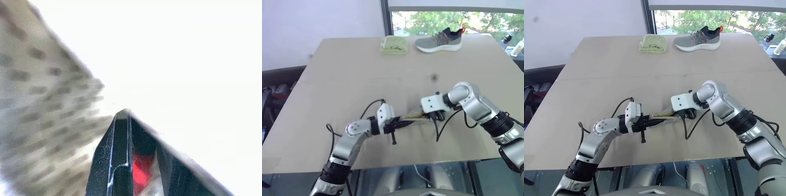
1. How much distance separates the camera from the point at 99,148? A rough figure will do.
7 centimetres
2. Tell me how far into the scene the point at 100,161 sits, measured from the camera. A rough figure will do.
7 centimetres
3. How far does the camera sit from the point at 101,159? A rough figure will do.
7 centimetres
